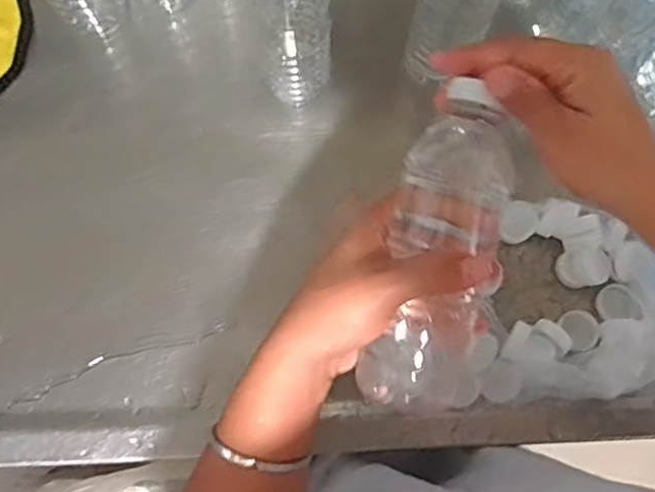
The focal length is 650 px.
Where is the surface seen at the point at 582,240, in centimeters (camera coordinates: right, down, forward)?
(20.5, -0.5, 51.8)

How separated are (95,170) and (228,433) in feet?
1.125

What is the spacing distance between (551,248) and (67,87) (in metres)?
0.450

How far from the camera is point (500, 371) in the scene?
492 mm

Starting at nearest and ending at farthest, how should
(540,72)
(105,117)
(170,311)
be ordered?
(540,72)
(170,311)
(105,117)

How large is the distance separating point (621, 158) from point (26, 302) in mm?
464

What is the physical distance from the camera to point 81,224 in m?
0.578

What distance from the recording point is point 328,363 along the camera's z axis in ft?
1.133

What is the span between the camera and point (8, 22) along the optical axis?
1.892 feet

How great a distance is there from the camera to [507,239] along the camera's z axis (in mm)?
531

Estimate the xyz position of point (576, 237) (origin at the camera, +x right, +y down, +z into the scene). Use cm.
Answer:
(20.1, -0.7, 52.0)

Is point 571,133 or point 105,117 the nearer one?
point 571,133

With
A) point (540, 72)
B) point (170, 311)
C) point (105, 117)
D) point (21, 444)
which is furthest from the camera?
point (105, 117)

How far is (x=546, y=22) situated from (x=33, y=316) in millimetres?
524

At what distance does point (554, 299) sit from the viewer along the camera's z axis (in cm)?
52.5

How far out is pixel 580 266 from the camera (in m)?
0.519

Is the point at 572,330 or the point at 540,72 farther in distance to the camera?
the point at 572,330

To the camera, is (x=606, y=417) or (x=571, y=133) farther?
(x=606, y=417)

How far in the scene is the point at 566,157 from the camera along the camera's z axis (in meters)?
0.325

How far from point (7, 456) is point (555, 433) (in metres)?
0.410

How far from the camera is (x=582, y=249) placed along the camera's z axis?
1.702ft

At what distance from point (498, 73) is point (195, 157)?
0.379 meters

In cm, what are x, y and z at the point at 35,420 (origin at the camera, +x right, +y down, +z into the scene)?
(-22.0, 13.1, 49.6)
